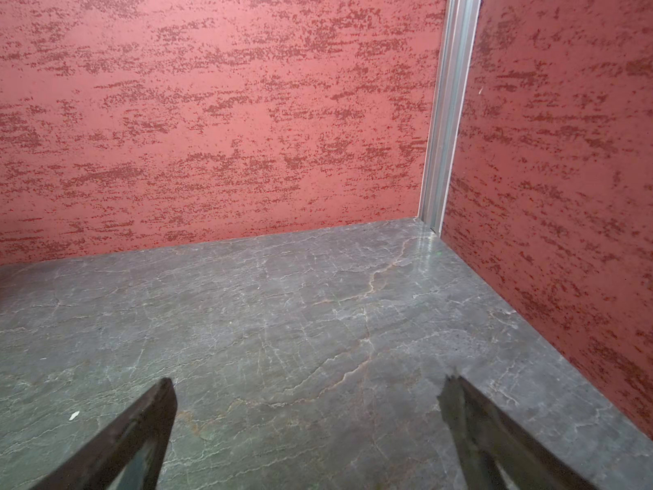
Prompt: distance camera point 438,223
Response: approx. 52.7 centimetres

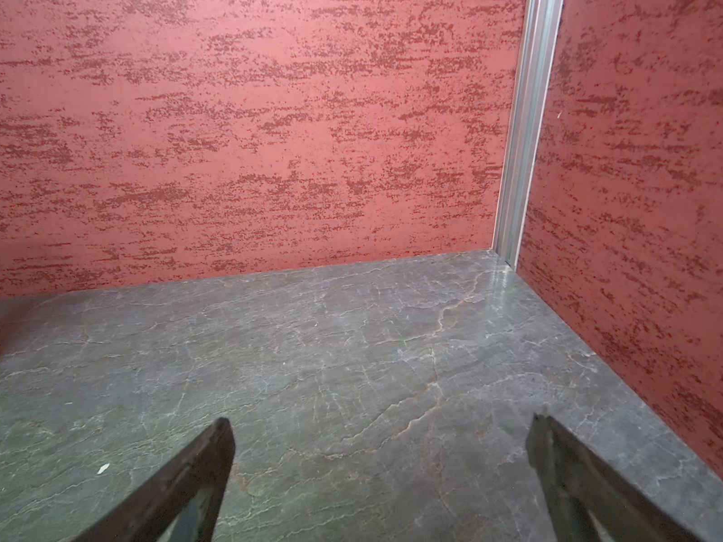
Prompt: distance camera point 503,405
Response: approx. 25.9 centimetres

